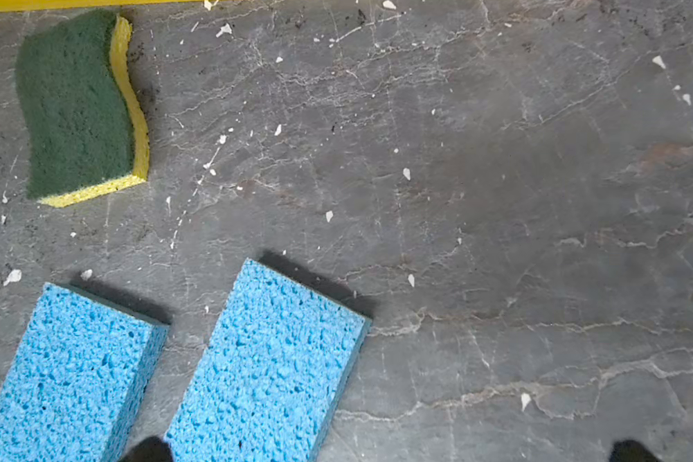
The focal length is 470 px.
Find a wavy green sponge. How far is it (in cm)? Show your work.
Position in the image: (79, 109)
Endpoints: (71, 19), (92, 198)
Size in pixels = sqrt((92 - 71)^2 + (198 - 19)^2) = 180 px
True size: about 11.2 cm
Distance from the camera = focal length * true size / size in pixels = 470 * 11.2 / 180 = 29.2 cm
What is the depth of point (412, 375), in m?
0.245
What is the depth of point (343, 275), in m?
0.262
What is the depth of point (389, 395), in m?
0.245
